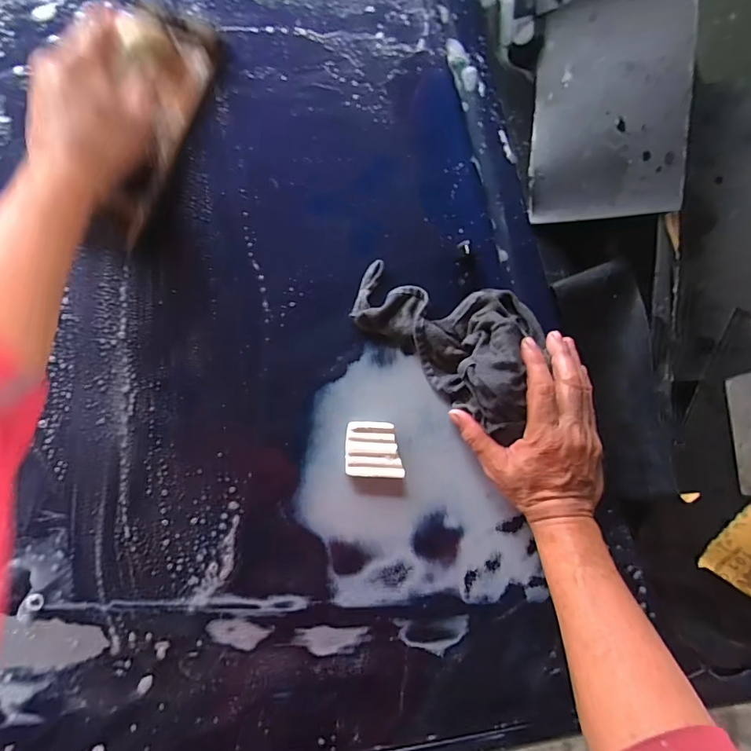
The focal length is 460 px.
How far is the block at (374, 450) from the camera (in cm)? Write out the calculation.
Edges: (344, 468), (404, 469)
True size ≈ 5.6 cm
Size in pixels = √((404 − 344)² + (469 − 468)²) = 60 px
Depth = focal length × true size / size in pixels = 460 × 5.6 / 60 = 42.9 cm
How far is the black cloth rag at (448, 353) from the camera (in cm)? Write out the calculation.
Edges: (361, 281), (525, 421)
True size ≈ 19.9 cm
Size in pixels = √((525 − 361)² + (421 − 281)²) = 216 px
Depth = focal length × true size / size in pixels = 460 × 19.9 / 216 = 42.4 cm
